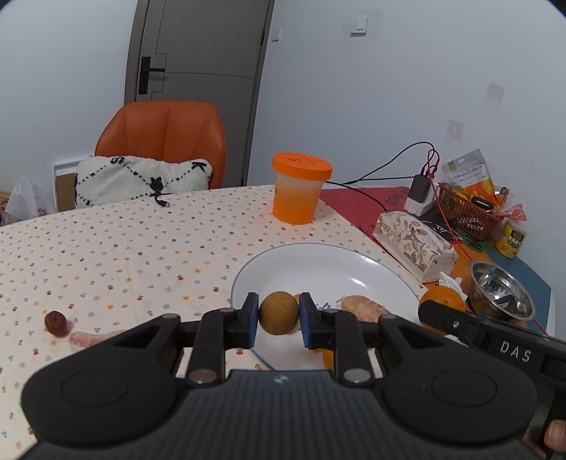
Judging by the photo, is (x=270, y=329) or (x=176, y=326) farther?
(x=270, y=329)

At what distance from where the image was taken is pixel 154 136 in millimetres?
790

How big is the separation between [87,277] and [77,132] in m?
1.426

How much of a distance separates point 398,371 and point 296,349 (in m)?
0.187

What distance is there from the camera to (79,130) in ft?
3.626

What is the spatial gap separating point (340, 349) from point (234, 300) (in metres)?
0.167

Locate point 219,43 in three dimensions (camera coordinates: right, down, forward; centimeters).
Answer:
(-38.0, -118.6, 127.4)

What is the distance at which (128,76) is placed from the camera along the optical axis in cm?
110.6

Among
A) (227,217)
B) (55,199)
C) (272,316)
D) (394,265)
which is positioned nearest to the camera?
(272,316)

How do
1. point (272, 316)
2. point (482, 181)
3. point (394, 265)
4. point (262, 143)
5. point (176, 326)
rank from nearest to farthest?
1. point (176, 326)
2. point (272, 316)
3. point (394, 265)
4. point (482, 181)
5. point (262, 143)

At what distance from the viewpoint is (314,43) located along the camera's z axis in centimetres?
107.6

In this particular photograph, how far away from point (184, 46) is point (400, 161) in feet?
4.417

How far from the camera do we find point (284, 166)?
1.314ft

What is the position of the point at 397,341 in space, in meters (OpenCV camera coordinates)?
(0.038, 0.034, 0.076)

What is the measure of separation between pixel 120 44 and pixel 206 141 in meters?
1.032

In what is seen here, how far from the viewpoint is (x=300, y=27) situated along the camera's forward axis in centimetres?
112.4

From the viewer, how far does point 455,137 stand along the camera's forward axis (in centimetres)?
66.2

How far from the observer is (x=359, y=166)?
104.3cm

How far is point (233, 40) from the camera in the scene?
1306mm

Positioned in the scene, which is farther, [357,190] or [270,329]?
[357,190]

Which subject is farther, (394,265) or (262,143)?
(262,143)

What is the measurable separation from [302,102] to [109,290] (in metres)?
1.298

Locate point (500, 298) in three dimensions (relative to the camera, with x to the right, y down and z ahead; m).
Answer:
(0.369, 0.104, 0.321)
